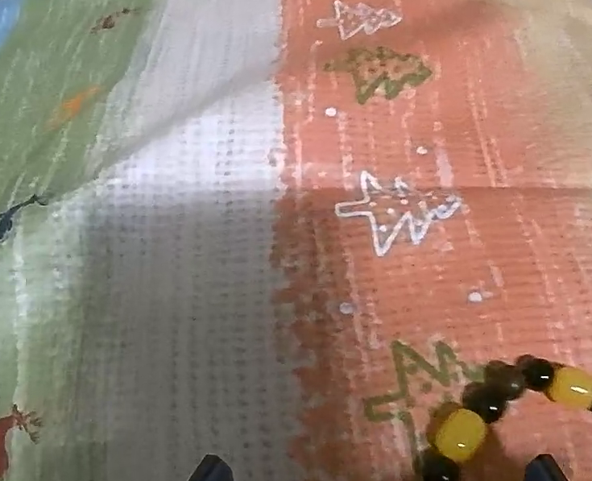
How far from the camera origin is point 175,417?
0.133m

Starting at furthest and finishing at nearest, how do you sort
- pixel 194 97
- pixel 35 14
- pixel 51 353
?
pixel 35 14 → pixel 194 97 → pixel 51 353

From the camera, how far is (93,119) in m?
0.205

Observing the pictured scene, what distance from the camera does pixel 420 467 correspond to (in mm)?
119

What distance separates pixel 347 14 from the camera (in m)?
0.243

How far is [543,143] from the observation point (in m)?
0.183

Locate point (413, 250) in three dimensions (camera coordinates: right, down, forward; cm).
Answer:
(3.8, 0.3, 15.7)

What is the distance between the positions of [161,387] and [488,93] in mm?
173

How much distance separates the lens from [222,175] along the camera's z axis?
6.92 inches

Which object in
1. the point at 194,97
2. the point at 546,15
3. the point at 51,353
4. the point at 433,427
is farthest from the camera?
the point at 546,15

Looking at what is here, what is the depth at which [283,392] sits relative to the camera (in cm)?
13.5

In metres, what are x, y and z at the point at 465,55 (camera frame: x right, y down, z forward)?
(0.074, -0.089, 0.210)

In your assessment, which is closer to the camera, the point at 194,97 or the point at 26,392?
the point at 26,392

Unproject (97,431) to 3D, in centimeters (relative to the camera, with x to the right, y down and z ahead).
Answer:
(-6.1, 5.3, 13.2)

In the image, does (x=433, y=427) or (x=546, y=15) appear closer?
(x=433, y=427)

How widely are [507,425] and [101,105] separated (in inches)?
8.21

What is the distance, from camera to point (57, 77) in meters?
0.236

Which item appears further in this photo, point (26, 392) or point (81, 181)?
point (81, 181)

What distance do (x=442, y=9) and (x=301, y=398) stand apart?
0.219 m

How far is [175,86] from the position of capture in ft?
0.697

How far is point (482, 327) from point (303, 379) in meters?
0.056

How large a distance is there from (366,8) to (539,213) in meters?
0.151

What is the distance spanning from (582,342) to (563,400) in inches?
0.88
